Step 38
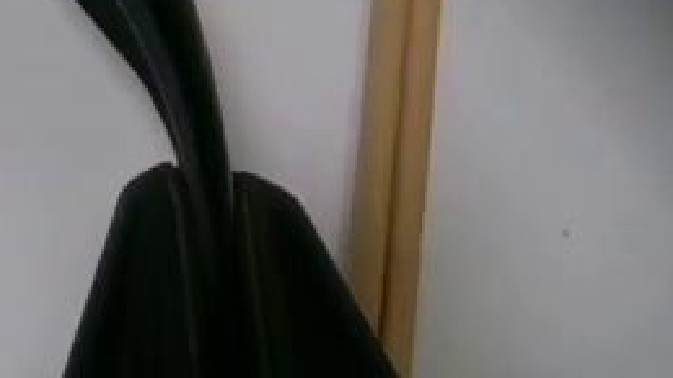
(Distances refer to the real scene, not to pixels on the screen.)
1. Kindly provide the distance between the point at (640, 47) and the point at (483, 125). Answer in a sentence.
That's roughly 1.7in.
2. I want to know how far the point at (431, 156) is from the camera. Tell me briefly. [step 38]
Somewhere near 8.1in.
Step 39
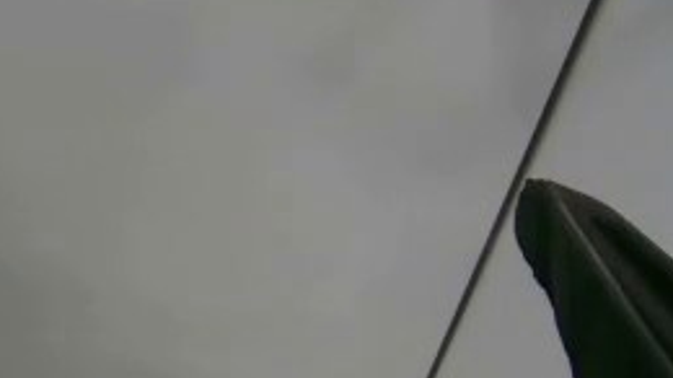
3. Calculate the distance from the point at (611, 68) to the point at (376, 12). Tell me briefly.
Approximately 3.5in.
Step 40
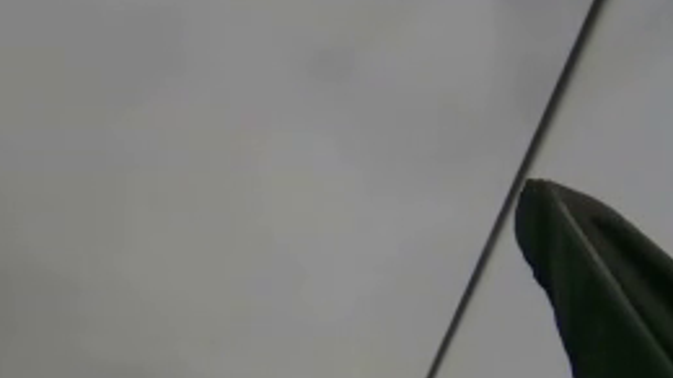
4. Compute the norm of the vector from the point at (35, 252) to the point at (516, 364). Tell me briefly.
Best guess: 10.8in.
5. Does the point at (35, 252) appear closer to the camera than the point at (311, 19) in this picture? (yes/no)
no
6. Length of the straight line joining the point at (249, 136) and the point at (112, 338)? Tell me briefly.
8.1in
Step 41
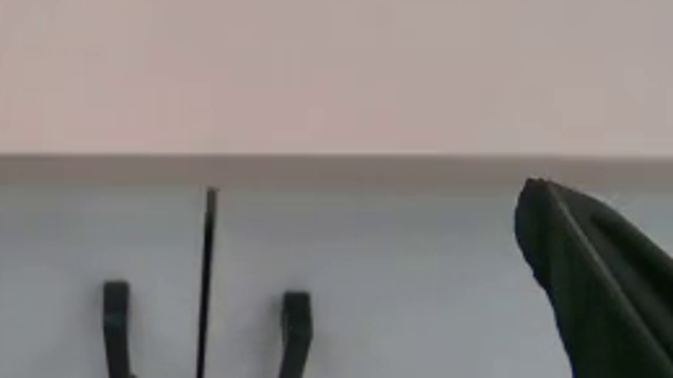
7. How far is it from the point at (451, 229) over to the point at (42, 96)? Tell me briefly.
Around 6.6in, point to point.
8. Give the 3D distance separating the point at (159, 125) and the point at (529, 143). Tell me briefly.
About 5.3in apart.
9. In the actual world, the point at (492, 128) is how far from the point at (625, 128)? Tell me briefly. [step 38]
About 1.2in, straight-line.
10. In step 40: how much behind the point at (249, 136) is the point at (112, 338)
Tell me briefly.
5.2in behind.
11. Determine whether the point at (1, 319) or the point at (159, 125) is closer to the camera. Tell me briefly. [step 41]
Closer: the point at (159, 125)
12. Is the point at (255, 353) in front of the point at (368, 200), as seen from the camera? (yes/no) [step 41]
no
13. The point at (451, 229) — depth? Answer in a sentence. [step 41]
It's about 13.8in away.
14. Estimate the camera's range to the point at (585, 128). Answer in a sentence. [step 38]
I'd estimate 8.4in.
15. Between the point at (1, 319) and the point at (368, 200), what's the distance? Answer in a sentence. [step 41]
It comes to 7.2in.
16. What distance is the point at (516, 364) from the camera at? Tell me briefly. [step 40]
Somewhere near 18.7in.
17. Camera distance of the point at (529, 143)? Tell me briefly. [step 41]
Roughly 12.9in from the viewpoint.
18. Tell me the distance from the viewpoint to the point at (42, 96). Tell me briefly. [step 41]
Looks like 12.3in.
